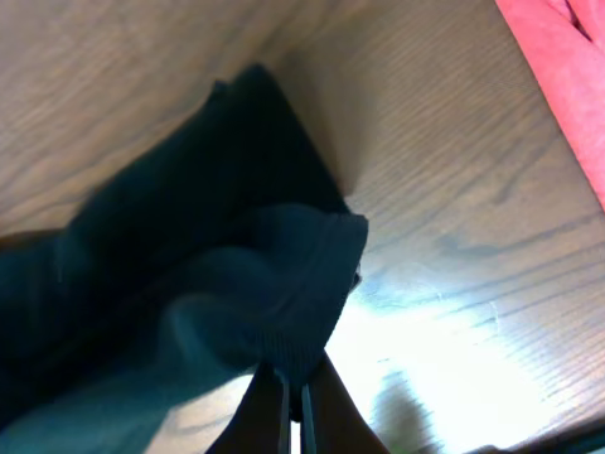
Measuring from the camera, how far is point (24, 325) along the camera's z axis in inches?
15.11

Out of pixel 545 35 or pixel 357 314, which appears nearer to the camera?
pixel 545 35

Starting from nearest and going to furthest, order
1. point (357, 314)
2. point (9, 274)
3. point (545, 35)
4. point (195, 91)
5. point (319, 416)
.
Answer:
point (319, 416) < point (545, 35) < point (195, 91) < point (357, 314) < point (9, 274)

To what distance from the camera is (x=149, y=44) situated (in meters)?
0.322

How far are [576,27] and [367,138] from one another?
0.510 ft

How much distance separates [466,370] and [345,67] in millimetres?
266

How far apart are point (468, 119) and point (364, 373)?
22.6 cm

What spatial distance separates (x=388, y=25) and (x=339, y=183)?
4.76 inches

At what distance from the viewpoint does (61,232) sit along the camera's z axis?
36.5 cm

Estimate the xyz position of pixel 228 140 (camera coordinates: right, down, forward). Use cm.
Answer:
(-6.0, -7.0, 32.9)

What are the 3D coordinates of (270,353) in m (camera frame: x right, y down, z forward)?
(-0.007, 0.027, 0.087)

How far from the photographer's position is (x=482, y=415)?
0.355 meters

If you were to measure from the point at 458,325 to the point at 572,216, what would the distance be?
12.1 centimetres

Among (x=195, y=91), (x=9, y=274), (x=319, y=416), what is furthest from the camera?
(x=9, y=274)

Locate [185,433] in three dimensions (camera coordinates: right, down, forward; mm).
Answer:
(-114, 202, 396)

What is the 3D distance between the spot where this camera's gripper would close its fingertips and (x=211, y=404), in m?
0.331

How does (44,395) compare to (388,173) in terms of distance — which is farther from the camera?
(44,395)

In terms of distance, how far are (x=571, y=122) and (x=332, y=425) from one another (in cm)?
31.0

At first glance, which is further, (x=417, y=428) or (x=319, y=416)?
(x=417, y=428)

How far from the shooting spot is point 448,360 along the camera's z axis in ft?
1.142

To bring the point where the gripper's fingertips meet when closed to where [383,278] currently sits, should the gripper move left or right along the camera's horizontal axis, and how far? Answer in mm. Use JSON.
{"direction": "right", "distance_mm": 69}

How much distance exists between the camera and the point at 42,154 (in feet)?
1.157

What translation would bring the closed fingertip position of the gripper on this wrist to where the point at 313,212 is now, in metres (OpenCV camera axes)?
(0.011, -0.046, 0.233)

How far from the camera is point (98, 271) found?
0.363 metres

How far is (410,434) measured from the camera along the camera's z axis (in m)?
0.366

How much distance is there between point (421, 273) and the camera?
13.19 inches

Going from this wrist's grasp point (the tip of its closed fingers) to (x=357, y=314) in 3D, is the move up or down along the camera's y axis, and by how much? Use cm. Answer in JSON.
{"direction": "down", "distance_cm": 4.0}
